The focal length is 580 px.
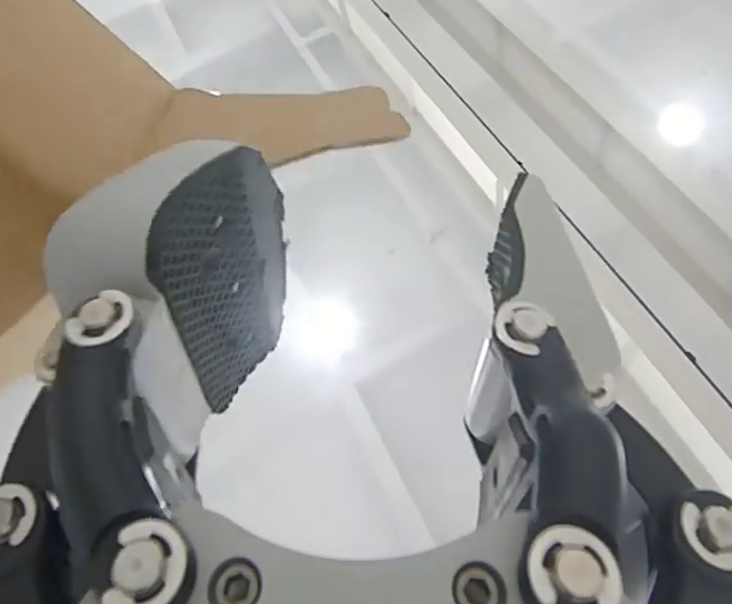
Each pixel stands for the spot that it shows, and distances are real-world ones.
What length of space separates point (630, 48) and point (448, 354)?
2642 millimetres

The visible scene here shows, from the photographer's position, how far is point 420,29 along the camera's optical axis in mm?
5048

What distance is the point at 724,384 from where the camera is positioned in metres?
3.81

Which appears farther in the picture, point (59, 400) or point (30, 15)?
point (30, 15)

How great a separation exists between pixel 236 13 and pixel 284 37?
0.70 m

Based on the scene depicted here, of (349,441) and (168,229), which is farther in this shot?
(349,441)

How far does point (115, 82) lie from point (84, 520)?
0.10m

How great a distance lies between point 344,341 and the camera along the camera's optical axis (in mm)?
4726

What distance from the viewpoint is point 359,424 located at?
453.7 centimetres

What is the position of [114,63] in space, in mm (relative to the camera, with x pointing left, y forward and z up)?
(63, 132, 58)

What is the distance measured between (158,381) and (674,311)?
4446 mm

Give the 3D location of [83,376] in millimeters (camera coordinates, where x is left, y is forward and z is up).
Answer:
(38, 79, -10)

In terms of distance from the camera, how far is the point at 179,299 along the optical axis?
0.305 feet

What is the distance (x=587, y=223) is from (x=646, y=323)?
2.611 ft

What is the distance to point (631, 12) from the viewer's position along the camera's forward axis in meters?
3.99

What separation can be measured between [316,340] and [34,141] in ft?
15.44

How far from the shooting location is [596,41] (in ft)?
13.29

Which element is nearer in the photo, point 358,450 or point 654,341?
point 654,341

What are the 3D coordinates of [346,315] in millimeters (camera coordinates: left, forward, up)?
(155, 4776, -101)

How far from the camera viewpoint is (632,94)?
154.21 inches

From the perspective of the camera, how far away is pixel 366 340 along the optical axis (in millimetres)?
4696

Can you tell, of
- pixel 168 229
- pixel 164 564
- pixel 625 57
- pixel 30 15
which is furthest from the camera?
pixel 625 57

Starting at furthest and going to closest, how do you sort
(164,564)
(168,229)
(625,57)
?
(625,57), (168,229), (164,564)
